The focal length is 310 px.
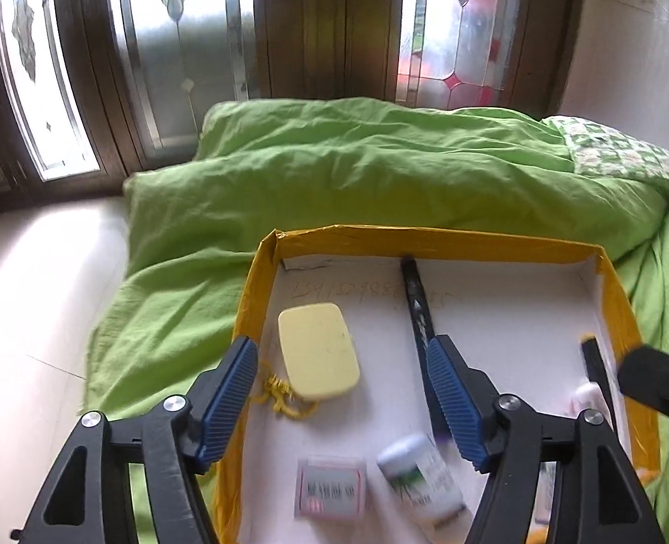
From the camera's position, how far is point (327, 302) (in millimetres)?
214

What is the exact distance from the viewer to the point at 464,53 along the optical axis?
703mm

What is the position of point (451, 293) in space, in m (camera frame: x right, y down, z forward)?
(0.094, 0.018, 0.239)

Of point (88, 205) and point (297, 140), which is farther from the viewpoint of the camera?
point (88, 205)

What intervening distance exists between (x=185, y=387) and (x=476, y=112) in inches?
21.56

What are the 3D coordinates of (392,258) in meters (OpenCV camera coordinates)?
(0.047, -0.011, 0.250)

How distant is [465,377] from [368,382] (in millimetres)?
125

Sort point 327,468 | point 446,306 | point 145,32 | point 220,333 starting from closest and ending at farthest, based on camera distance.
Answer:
point 327,468
point 220,333
point 446,306
point 145,32

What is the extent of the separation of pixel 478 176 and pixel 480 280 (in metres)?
0.095

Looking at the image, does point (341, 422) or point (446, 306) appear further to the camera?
point (446, 306)

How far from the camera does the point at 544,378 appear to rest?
194 mm

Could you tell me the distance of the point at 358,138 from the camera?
0.374 metres

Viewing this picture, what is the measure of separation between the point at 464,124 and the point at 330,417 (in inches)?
15.72

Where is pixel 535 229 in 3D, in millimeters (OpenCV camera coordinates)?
(200, -40, 262)

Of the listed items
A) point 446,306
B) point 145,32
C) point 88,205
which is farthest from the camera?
point 88,205

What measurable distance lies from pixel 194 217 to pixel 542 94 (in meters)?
1.087

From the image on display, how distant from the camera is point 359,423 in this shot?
0.604ft

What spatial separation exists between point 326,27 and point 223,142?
59.3 centimetres

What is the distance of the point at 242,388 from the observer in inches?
3.83

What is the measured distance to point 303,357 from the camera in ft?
0.623

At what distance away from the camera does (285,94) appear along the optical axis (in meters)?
0.838

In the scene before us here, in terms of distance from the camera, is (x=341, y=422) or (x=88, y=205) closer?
(x=341, y=422)

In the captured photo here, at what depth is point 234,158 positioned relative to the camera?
0.259 meters
